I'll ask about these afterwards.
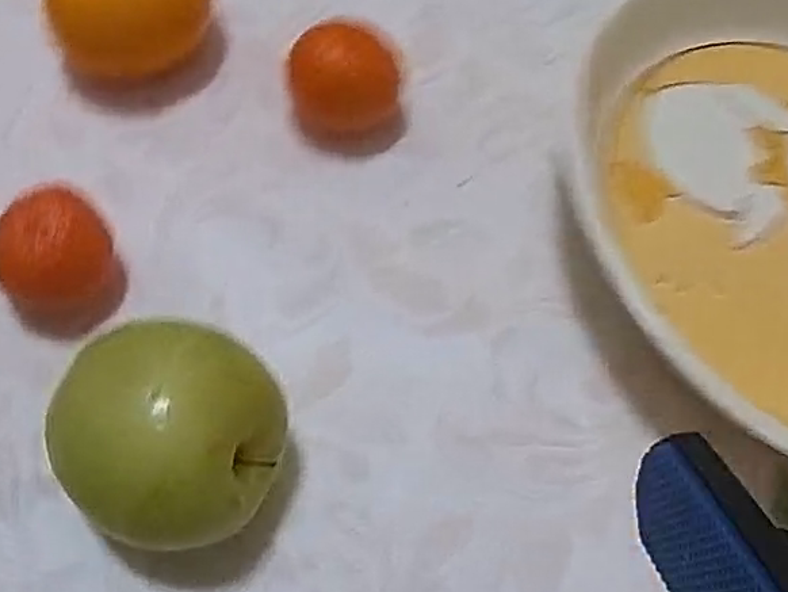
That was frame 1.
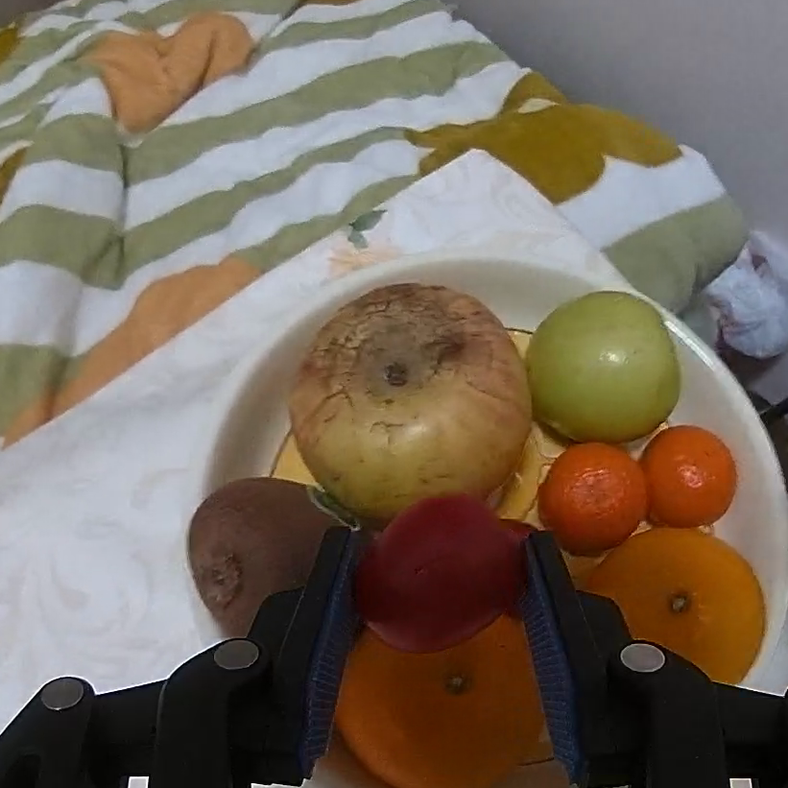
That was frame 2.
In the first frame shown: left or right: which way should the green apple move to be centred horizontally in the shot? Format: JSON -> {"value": "right"}
